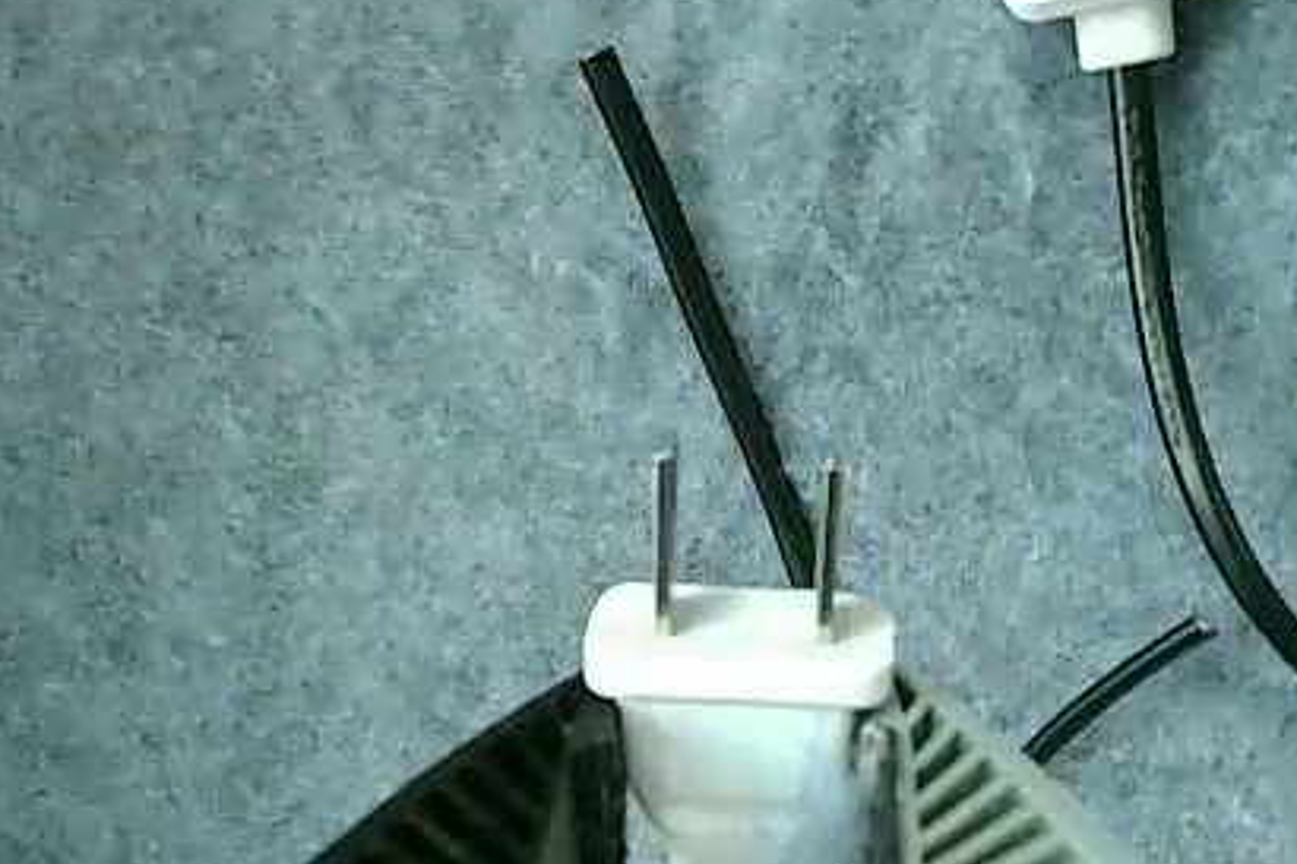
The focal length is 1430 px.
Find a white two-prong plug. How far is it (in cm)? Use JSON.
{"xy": [738, 685], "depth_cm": 12.1}
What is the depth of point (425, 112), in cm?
20.7
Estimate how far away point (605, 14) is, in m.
0.20
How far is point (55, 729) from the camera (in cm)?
25.2
